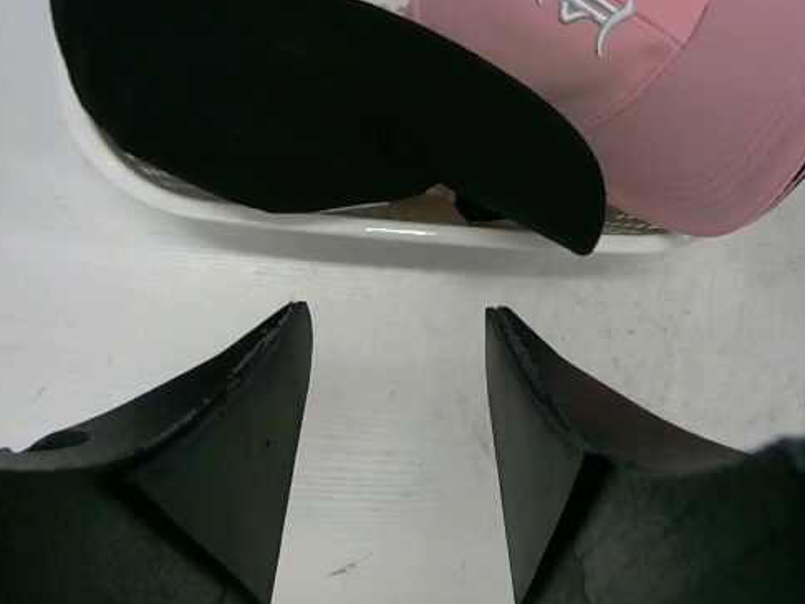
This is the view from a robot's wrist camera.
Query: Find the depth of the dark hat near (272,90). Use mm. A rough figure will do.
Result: approx. 233 mm
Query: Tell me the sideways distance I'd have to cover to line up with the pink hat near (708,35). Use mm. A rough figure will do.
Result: 129 mm to the right
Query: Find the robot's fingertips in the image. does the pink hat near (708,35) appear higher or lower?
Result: higher
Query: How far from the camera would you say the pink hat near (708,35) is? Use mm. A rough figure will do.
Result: approx. 287 mm
